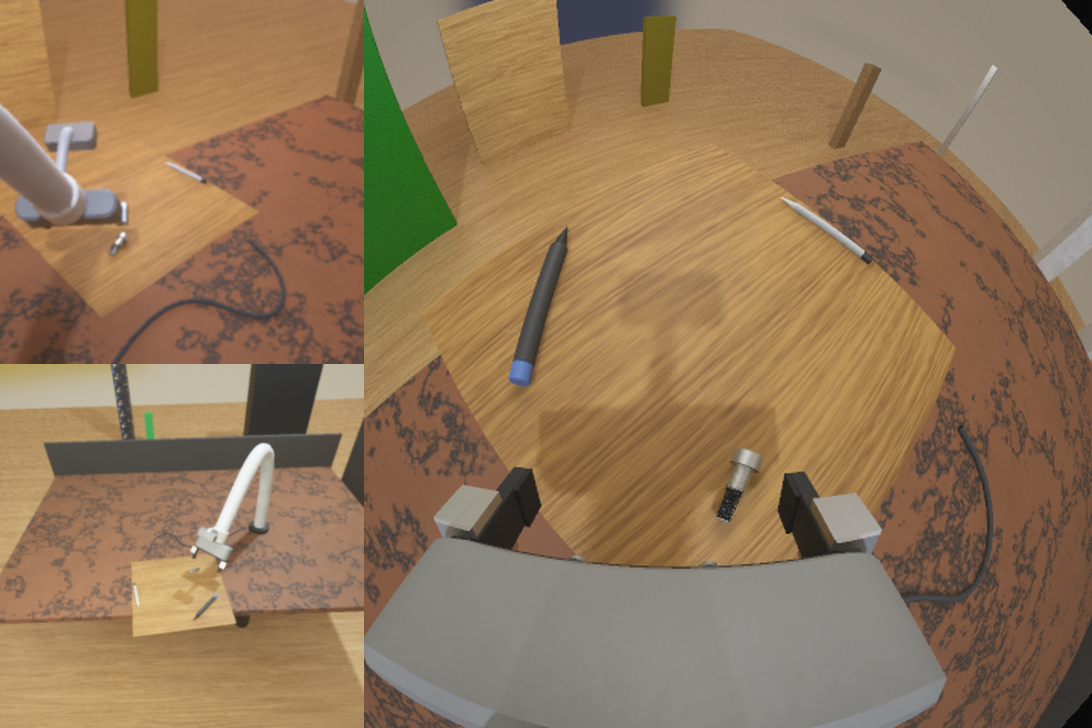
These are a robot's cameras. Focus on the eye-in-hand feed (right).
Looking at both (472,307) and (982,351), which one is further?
(982,351)

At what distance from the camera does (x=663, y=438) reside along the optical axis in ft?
0.62

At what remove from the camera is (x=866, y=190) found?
1.144ft

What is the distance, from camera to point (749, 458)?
0.18m

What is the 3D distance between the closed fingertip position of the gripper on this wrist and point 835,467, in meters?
0.13

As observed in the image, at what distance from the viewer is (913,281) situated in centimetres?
29.9

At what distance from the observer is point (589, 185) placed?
121.9 centimetres

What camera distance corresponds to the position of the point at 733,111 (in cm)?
174.9

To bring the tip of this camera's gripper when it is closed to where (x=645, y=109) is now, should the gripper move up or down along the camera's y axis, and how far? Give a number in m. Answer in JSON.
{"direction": "up", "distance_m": 1.679}

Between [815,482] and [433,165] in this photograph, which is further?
[433,165]

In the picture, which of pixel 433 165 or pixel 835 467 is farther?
pixel 433 165

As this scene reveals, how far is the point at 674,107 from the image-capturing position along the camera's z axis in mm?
1651

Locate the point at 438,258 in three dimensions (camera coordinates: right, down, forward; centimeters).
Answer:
(-120.5, -45.9, 93.2)

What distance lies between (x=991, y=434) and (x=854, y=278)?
215mm

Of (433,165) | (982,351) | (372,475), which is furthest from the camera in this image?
(433,165)

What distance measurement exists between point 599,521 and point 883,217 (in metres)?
0.41

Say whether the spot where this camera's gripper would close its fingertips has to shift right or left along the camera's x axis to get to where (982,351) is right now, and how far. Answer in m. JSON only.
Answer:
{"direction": "right", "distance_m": 0.317}

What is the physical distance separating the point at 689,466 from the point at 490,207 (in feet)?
5.19

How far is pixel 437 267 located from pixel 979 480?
166.5cm

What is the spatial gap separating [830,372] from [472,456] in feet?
0.83

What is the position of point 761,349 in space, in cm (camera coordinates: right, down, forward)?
(2.3, -1.0, 22.6)

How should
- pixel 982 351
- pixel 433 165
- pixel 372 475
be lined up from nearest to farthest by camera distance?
pixel 372 475
pixel 982 351
pixel 433 165

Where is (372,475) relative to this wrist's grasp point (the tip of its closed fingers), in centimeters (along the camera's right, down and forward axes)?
(-22.8, 3.1, 0.1)

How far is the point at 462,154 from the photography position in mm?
1193

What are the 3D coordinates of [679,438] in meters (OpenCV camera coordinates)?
(-0.029, 0.045, 0.191)

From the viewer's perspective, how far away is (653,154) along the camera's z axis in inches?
54.55

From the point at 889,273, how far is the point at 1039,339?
0.34 metres
